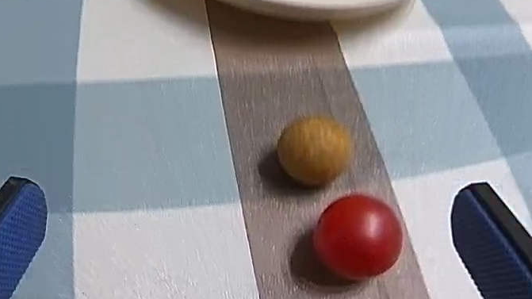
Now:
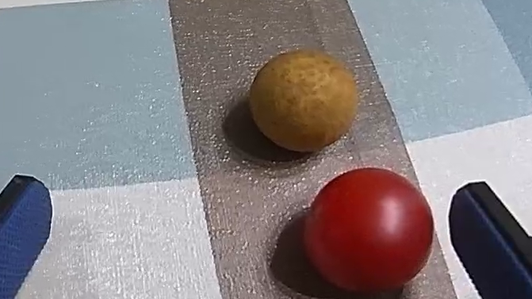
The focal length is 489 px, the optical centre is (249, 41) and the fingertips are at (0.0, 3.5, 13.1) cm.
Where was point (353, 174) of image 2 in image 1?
[347, 199]
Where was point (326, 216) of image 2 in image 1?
[326, 227]
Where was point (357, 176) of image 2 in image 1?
[350, 200]
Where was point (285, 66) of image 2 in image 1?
[300, 125]
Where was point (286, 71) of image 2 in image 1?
[301, 129]
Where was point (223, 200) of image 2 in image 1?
[258, 217]
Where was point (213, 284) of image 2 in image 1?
[250, 274]
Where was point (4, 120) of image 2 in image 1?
[100, 163]
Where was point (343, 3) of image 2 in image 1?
[348, 78]
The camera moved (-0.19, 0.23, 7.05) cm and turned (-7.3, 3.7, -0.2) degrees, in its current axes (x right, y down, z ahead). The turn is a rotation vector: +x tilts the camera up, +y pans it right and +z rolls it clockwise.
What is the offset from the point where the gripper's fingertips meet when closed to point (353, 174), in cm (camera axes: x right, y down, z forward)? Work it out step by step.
Match in image 1: (347, 199)
Lens distortion: too large to triangulate
Depth by eye ≈ 13.0 cm
Right of the camera ≈ 2.9 cm
Down from the camera ≈ 3.7 cm
From the fingertips = (right, down, depth) − fingertips = (2.9, 3.7, 13.0) − (0.0, 3.5, 13.1) = (2.9, 0.2, -0.1) cm
Between the fingers? maybe
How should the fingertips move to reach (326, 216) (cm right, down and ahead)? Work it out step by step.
Match in image 1: (326, 227)
Lens distortion: too large to triangulate
Depth by eye ≈ 12.3 cm
Right of the camera ≈ 2.1 cm
Down from the camera ≈ 4.7 cm
From the fingertips = (right, down, depth) − fingertips = (2.1, 4.7, 12.3) − (0.0, 3.5, 13.1) = (2.1, 1.2, -0.8) cm
Between the fingers? maybe
